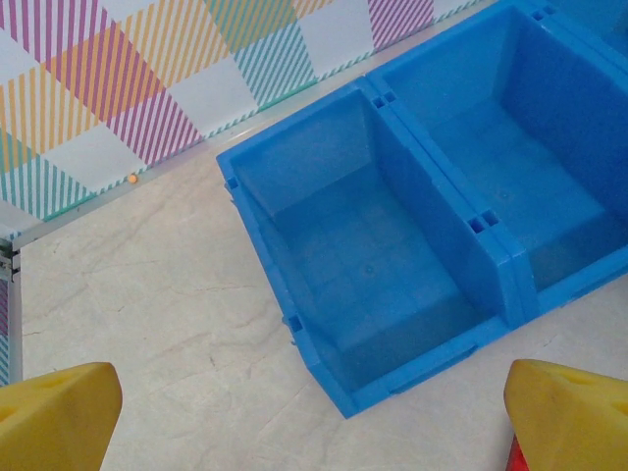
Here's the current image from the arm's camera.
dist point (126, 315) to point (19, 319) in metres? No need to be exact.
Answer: 0.18
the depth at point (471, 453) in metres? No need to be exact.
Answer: 0.30
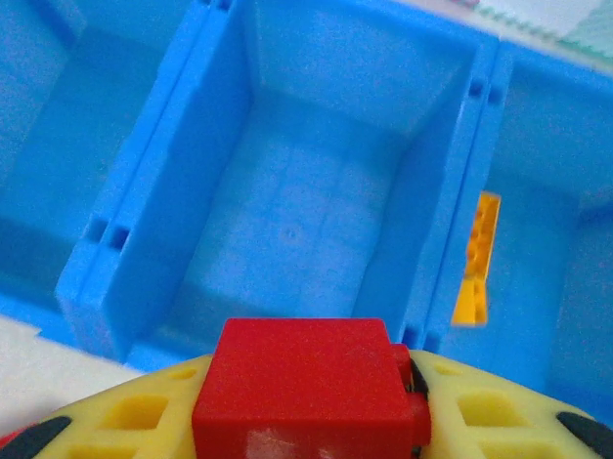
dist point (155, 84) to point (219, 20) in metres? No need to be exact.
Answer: 0.05
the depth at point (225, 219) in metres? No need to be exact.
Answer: 0.29
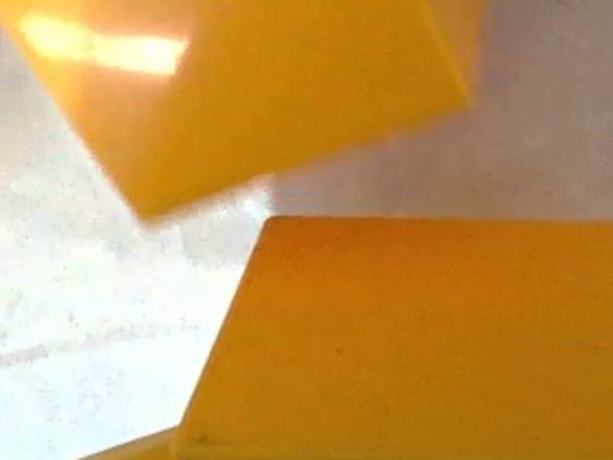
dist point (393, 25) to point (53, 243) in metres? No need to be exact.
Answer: 0.08
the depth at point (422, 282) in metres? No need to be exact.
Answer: 0.08
